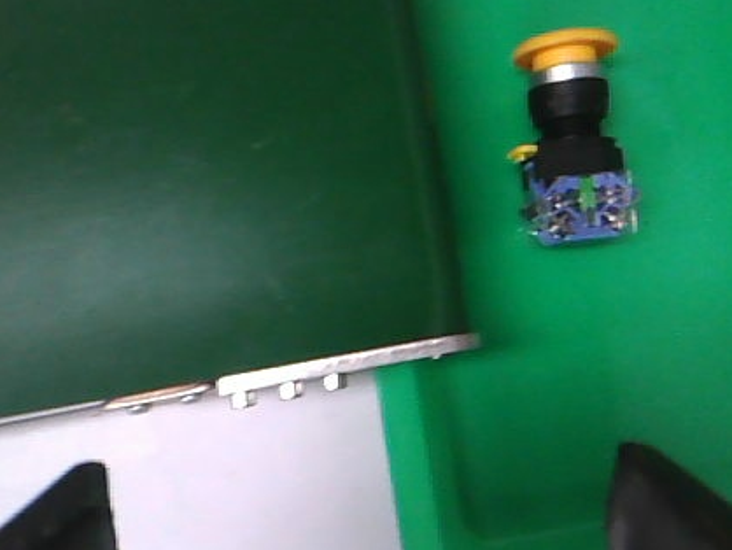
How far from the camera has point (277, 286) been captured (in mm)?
263

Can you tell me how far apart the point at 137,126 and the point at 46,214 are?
0.126 ft

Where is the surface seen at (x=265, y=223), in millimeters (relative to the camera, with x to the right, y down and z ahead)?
(-31, -16, 266)

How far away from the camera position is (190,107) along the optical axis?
0.887ft

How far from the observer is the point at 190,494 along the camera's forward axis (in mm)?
321

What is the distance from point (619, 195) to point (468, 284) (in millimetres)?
64

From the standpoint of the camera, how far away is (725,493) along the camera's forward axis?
32.4 centimetres

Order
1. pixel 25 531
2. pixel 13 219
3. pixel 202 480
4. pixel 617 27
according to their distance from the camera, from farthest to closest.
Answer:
pixel 617 27, pixel 202 480, pixel 13 219, pixel 25 531

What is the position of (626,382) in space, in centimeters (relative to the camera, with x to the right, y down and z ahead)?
(9.9, 4.1, 32.8)

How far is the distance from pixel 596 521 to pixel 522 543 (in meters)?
0.03

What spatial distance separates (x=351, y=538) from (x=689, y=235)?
174 mm

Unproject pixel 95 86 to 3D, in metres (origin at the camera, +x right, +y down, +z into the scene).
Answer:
(-0.084, -0.059, 0.270)

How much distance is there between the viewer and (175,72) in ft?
0.89

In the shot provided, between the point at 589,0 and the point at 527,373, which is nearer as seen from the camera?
the point at 527,373

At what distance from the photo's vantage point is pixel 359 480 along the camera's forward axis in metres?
0.32

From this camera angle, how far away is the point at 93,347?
0.26 metres

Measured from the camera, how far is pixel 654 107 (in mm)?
346

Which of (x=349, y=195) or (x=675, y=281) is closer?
(x=349, y=195)

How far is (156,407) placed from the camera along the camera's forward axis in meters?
0.33

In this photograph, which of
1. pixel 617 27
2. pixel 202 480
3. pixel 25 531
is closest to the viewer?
pixel 25 531

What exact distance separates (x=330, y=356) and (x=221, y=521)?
99 mm

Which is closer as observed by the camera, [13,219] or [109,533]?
[109,533]

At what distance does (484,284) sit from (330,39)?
113 mm
